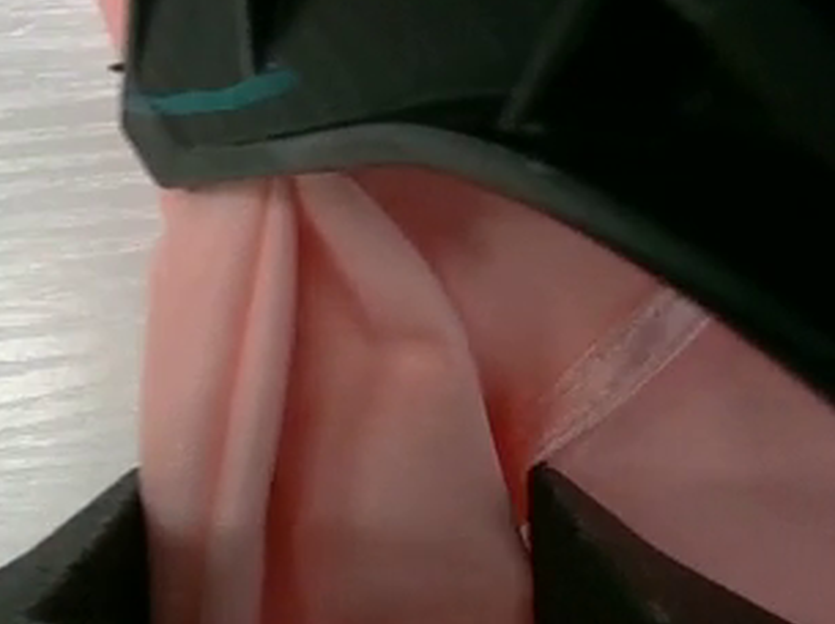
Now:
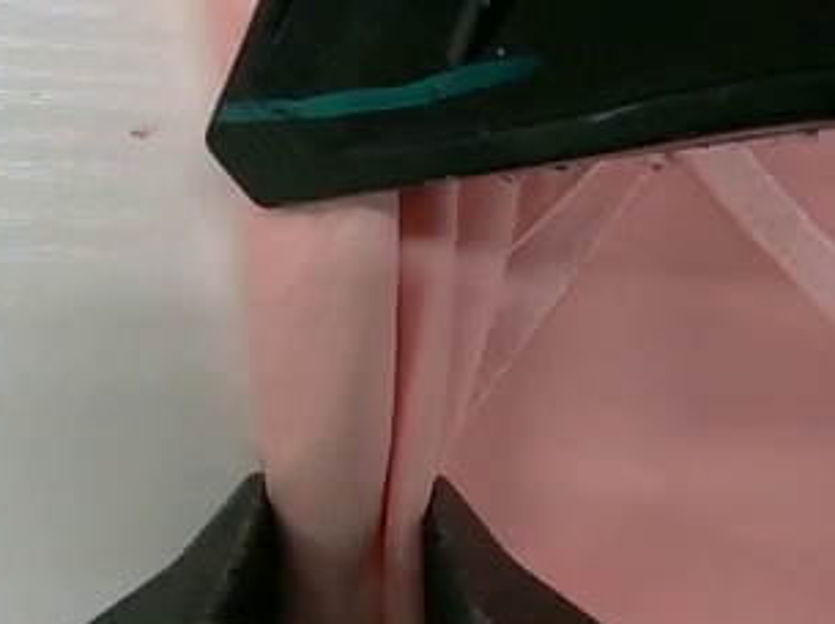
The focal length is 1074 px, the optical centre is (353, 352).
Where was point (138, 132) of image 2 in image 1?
out of view
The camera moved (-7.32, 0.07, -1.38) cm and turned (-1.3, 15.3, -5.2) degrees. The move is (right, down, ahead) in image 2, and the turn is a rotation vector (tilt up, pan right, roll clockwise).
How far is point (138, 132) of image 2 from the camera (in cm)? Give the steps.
Match in image 1: out of view, so can't triangulate
Estimated depth ≈ 13.5 cm
